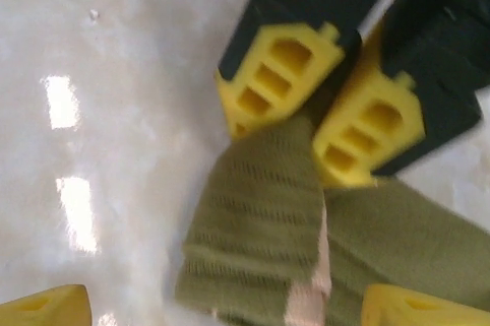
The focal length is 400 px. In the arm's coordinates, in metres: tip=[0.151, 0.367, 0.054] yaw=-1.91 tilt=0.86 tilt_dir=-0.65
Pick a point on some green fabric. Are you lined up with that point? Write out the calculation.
Green fabric: pixel (255, 233)
Going straight down, the gripper lands at: (199, 305)
Gap right in the picture ≈ 0.012 m
Gap up in the picture ≈ 0.019 m
Picture right, in the arm's axes = (cos(yaw), sin(yaw)) = (cos(-1.91), sin(-1.91)) = (-0.333, -0.943)
Picture up, in the arm's axes = (-sin(yaw), cos(yaw)) = (0.943, -0.333)
Move = gap right × picture right + gap up × picture up = 0.012 × (-0.333, -0.943) + 0.019 × (0.943, -0.333) = (0.014, -0.018) m
New position = tip + move = (0.151, 0.367) + (0.014, -0.018) = (0.165, 0.349) m
Distance to move = √(0.014² + (-0.018)²) = 0.023 m
Lined up (within 0.02 m)? 0.023 ≥ 0.02, so no
